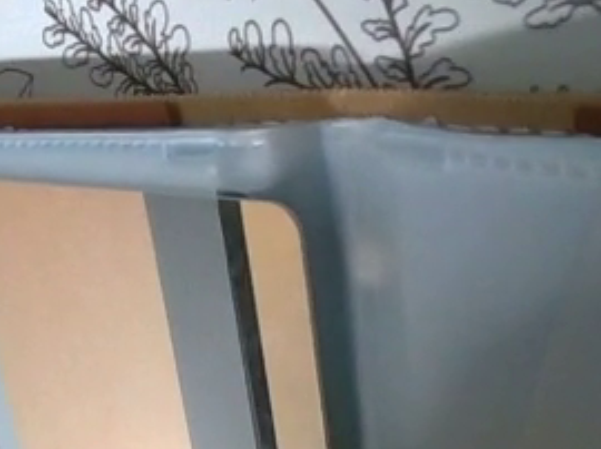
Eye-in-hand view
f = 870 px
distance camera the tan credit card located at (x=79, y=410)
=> around 11.4 cm
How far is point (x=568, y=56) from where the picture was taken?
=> around 6.9 cm
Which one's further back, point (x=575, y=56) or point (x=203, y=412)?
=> point (x=203, y=412)
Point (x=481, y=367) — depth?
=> around 7.6 cm
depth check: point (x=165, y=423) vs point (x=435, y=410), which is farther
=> point (x=165, y=423)
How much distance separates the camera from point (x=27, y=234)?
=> around 11.0 cm
